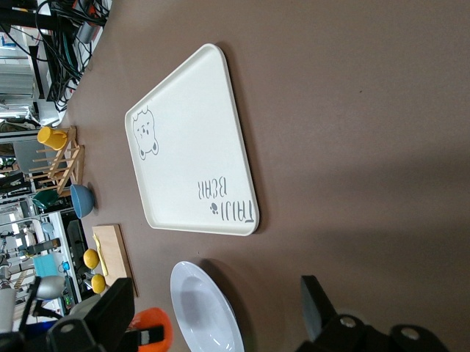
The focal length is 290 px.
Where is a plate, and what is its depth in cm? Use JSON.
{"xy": [183, 131], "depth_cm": 47.9}
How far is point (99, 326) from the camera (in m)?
0.113
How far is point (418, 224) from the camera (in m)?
0.232
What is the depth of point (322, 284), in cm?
32.0
